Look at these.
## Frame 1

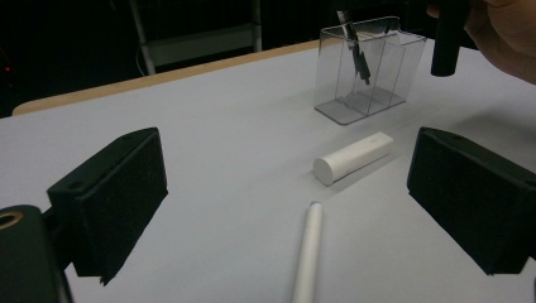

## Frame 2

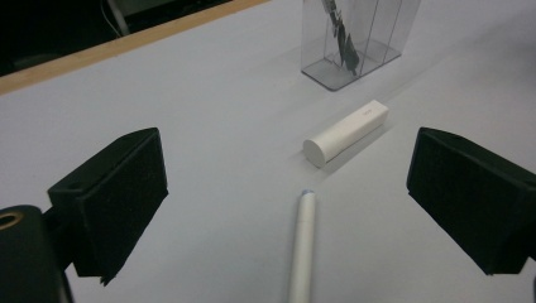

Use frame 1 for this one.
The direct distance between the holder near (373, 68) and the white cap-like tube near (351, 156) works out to 120 mm.
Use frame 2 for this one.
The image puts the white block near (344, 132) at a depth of 241 mm.
